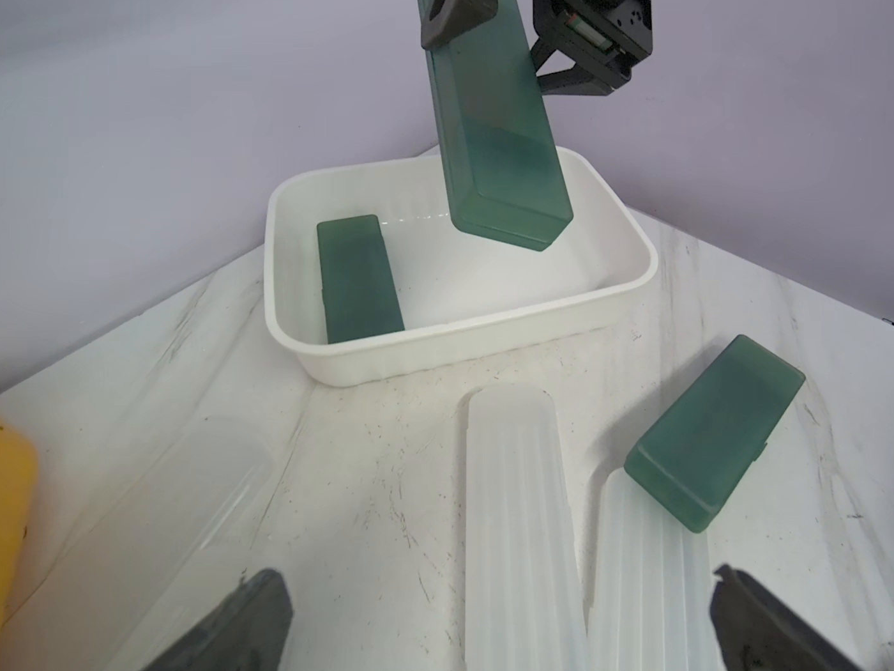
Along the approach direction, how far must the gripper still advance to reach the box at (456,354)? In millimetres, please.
About 291 millimeters.

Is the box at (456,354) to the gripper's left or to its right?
Left.

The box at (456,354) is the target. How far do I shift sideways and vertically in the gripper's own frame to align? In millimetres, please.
Left 47 millimeters / down 95 millimeters.

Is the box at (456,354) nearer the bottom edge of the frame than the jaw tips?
No.

